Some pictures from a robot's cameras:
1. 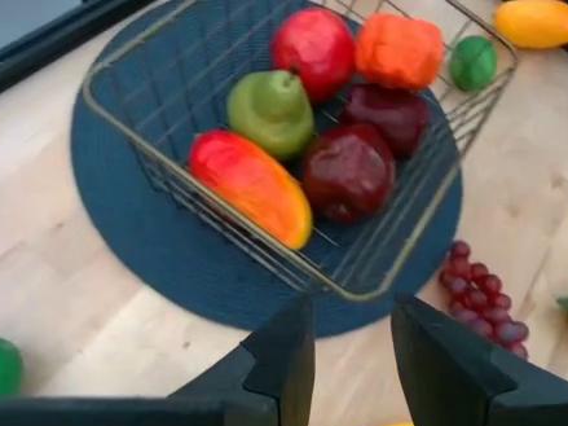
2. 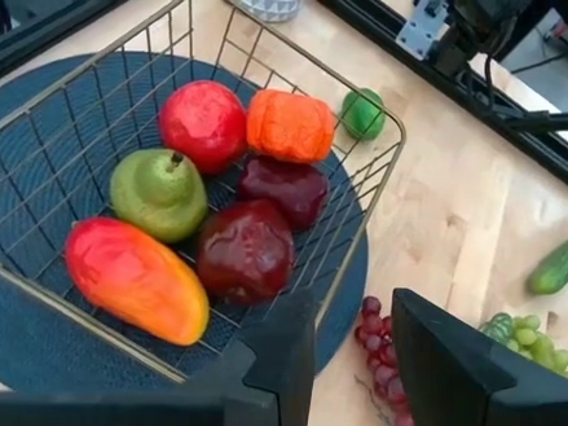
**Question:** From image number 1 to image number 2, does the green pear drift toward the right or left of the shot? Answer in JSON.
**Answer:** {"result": "left"}

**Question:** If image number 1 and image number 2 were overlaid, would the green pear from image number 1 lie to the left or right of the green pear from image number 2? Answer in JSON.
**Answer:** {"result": "right"}

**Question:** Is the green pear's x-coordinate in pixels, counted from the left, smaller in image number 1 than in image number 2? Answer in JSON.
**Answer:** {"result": "no"}

